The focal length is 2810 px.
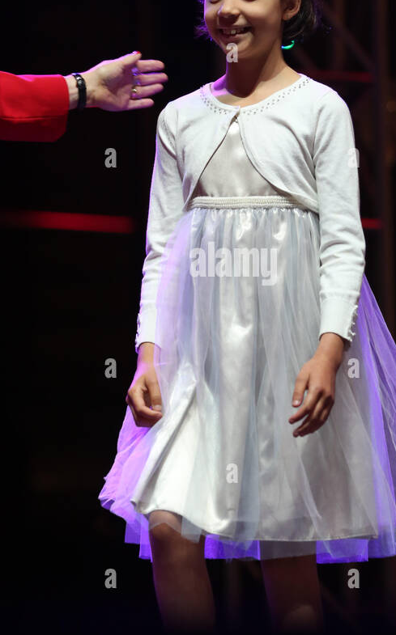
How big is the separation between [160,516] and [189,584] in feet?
0.40

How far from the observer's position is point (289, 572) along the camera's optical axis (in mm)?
4665

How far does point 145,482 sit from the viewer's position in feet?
15.0

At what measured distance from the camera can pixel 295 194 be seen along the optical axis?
4.84 meters

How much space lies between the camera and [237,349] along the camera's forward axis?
473cm

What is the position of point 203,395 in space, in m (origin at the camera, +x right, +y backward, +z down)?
(0.01, -4.75, 0.13)

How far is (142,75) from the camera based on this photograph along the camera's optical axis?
5.11 meters

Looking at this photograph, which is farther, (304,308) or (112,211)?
(112,211)

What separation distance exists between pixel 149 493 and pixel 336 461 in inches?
13.9

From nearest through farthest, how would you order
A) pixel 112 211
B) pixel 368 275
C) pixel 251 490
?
pixel 251 490 → pixel 368 275 → pixel 112 211

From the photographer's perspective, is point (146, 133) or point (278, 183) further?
point (146, 133)

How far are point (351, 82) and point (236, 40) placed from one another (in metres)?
5.31

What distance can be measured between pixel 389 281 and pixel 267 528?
18.1 feet

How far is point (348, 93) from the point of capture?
34.1 ft

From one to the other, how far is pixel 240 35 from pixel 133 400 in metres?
0.69

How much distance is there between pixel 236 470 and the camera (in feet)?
15.1

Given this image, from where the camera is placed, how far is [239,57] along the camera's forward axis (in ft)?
16.4

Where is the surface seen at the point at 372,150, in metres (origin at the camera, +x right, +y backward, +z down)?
(0.63, -10.16, -0.60)

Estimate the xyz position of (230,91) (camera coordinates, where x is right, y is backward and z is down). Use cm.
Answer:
(6, -512, -41)

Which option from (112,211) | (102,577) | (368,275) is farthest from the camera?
(112,211)

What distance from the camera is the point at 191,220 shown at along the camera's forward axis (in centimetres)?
493

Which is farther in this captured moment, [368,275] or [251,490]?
[368,275]

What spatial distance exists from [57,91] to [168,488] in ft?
2.92
